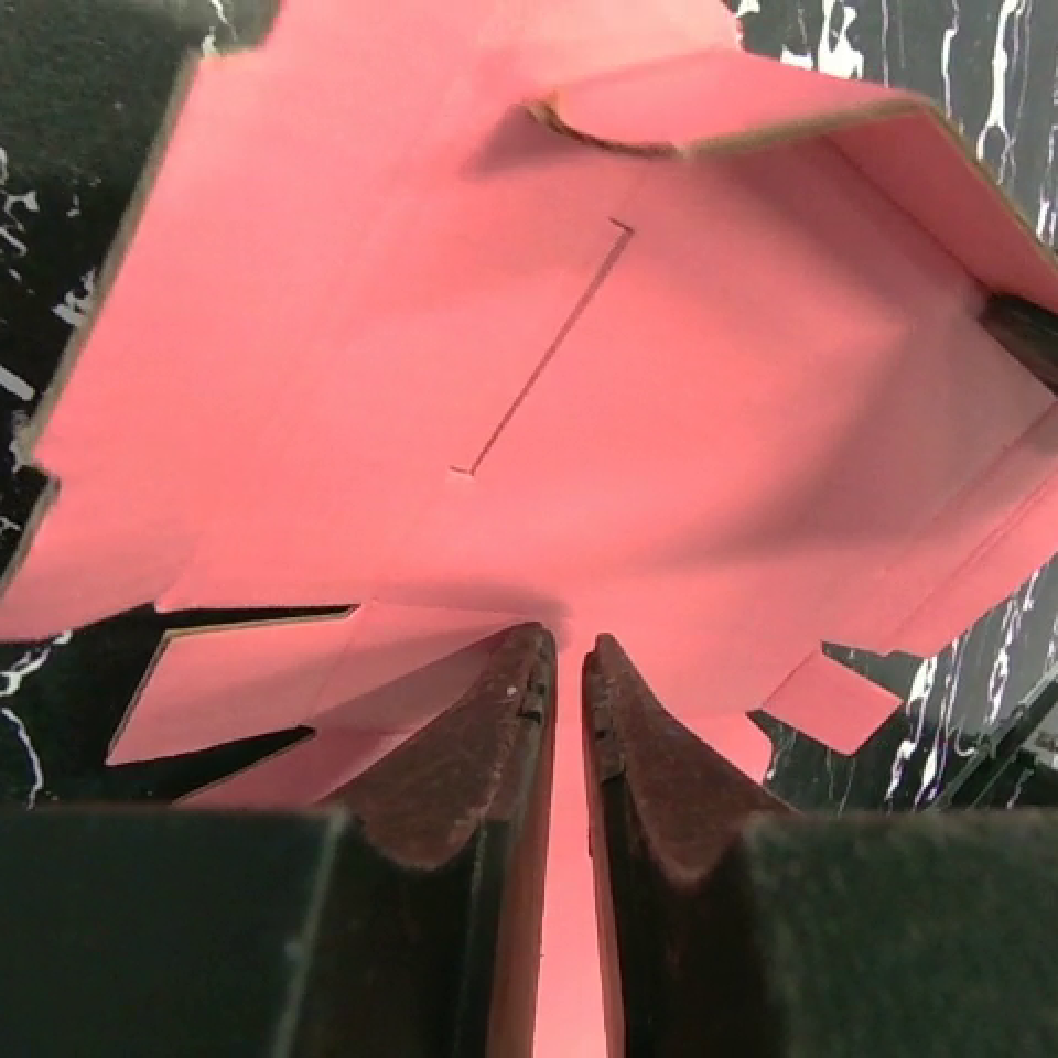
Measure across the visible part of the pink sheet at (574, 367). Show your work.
Actual size ≈ 10.3 cm
Opposite edges: (238, 737), (834, 81)
Size in pixels = √((834 - 238)² + (737 - 81)²) = 886 px
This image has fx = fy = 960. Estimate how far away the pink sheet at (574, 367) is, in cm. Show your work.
Depth = focal length · actual size / size in pixels = 960 · 10.3 / 886 = 11.2 cm
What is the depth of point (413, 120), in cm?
8.4
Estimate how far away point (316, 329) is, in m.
0.091
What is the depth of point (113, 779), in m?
0.116
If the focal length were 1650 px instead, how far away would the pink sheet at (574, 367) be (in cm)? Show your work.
Depth = focal length · actual size / size in pixels = 1650 · 10.3 / 886 = 19.2 cm
